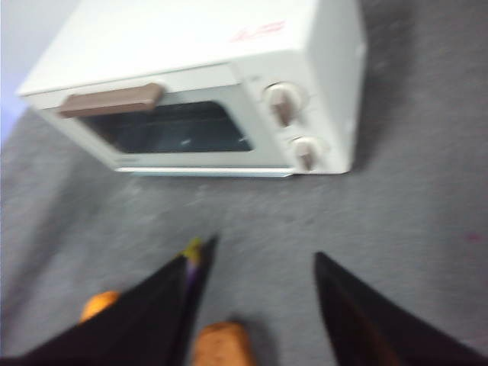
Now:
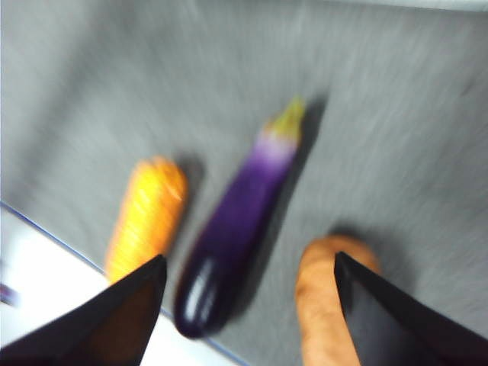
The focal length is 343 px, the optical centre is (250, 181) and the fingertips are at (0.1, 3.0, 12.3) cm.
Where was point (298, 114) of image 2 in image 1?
[197, 244]
